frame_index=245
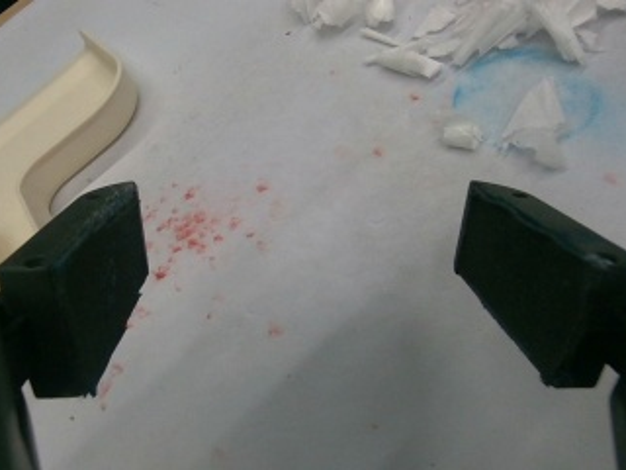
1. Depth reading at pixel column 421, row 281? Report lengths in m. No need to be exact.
0.13 meters
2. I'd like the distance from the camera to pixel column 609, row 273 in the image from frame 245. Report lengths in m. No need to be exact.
0.07 meters
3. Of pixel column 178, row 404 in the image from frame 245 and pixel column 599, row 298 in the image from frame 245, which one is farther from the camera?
Pixel column 178, row 404 in the image from frame 245
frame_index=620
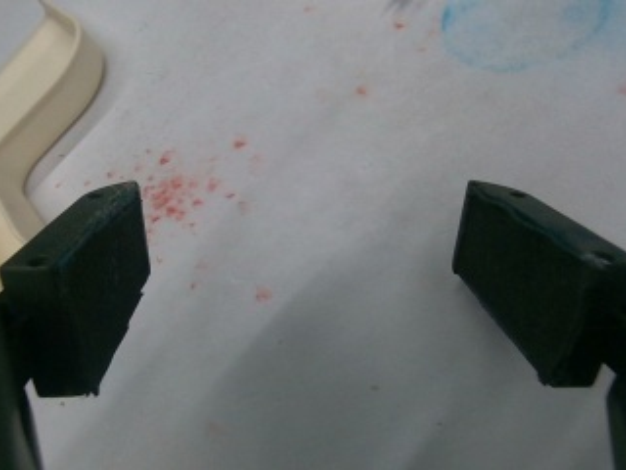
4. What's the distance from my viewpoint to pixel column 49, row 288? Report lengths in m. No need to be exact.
0.07 meters
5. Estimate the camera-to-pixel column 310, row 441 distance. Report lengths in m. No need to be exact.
0.10 meters
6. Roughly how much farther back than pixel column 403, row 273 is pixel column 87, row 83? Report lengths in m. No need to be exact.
0.07 meters
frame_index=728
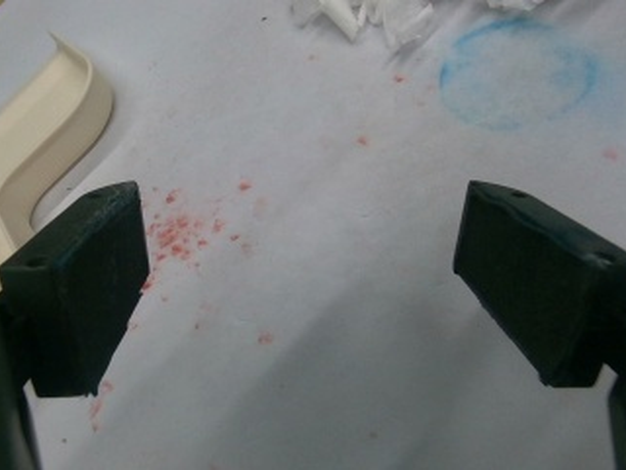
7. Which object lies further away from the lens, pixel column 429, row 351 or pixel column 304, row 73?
Pixel column 304, row 73
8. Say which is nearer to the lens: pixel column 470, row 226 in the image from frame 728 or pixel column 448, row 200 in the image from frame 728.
Pixel column 470, row 226 in the image from frame 728
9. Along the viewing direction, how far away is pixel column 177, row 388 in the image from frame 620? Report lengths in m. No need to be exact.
0.12 meters
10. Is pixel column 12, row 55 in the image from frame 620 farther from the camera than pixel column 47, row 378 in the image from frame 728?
Yes
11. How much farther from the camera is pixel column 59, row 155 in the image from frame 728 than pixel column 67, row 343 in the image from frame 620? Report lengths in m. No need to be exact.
0.11 meters
